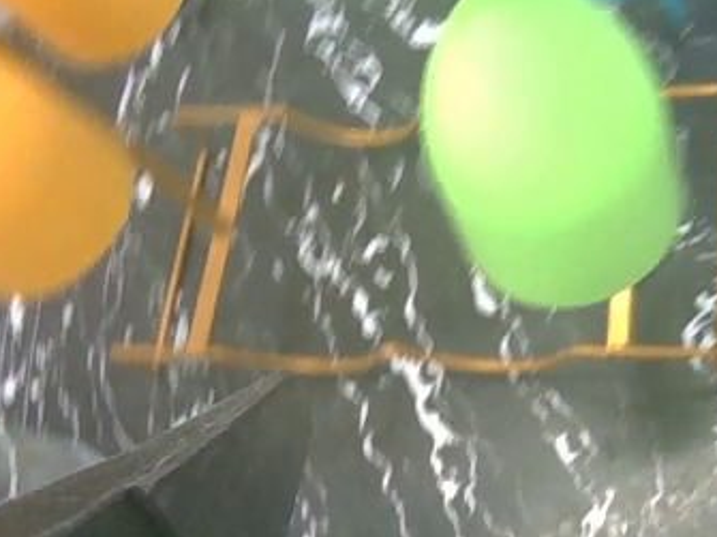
What's the range from the camera to the rack seen at (375, 362)? About 54.2 cm
Camera-to-spot at pixel (418, 163) range? About 58.0 cm
What distance separates the spot at pixel (108, 495) from the camera? About 10.3 cm
In this image, which is closer: the spot at pixel (144, 31) or the spot at pixel (332, 185)? The spot at pixel (144, 31)
How far is the spot at pixel (35, 112) from me, looking through this camera? About 37.0 cm
